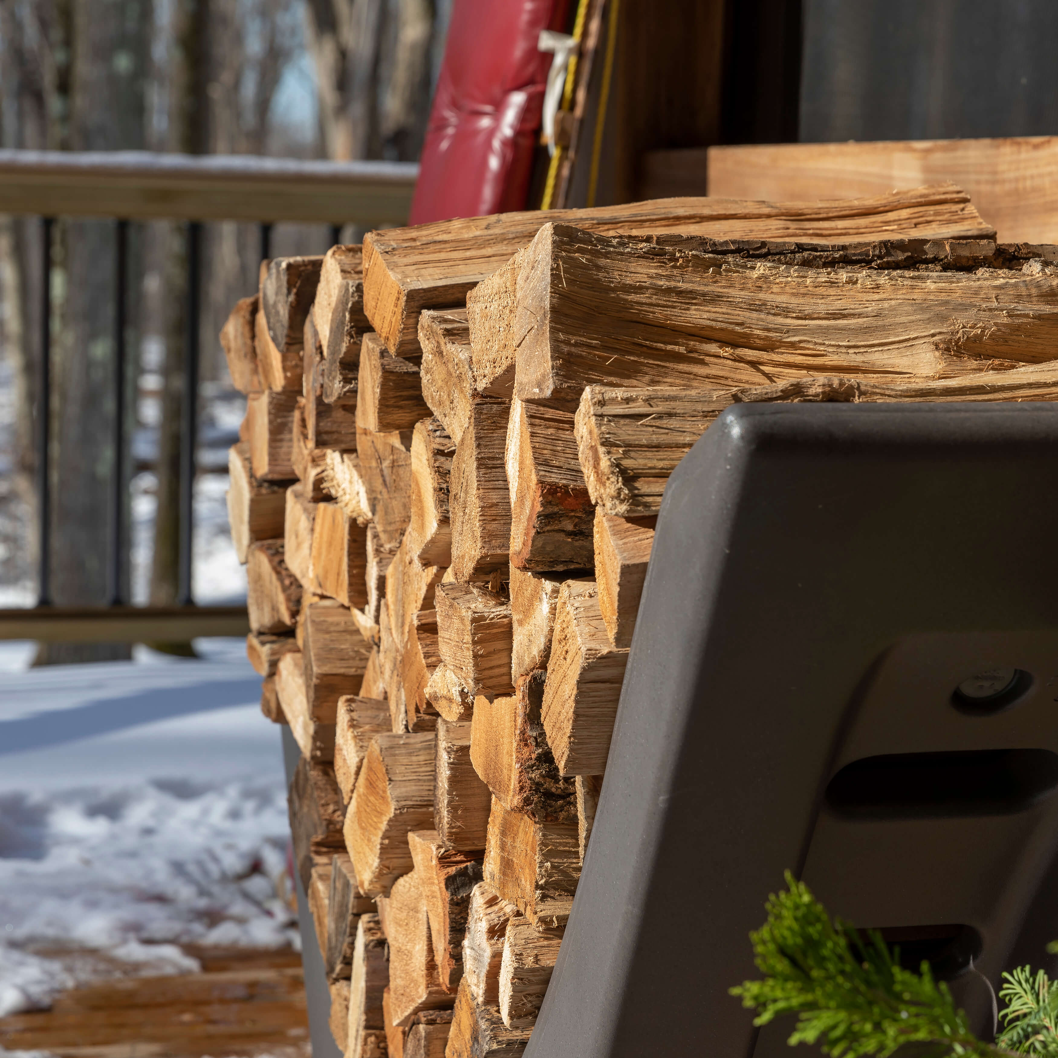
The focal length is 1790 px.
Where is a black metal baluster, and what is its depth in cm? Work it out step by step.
Location: (43, 420)
Endpoints: (43, 604), (47, 217)
Apparent span = √((47 - 43)² + (604 - 217)²) = 387 px
True span ≈ 70.0 cm
Depth = focal length · true span / apparent span = 1790 · 70.0 / 387 = 323.8 cm
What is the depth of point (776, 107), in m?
2.440
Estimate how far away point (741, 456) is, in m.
1.137
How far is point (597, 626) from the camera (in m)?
1.291
